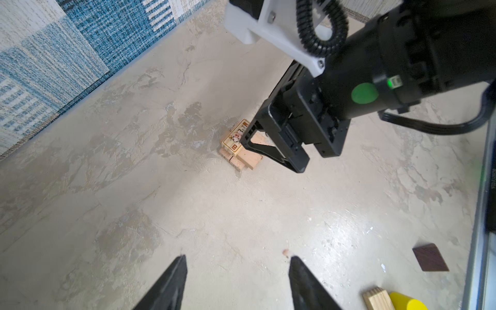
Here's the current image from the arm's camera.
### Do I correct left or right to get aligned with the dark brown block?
Right.

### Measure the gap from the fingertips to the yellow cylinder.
Roughly 29.8cm.

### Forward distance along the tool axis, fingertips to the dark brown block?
Roughly 10.1cm.

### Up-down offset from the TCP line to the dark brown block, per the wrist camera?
Down: 16.8cm.

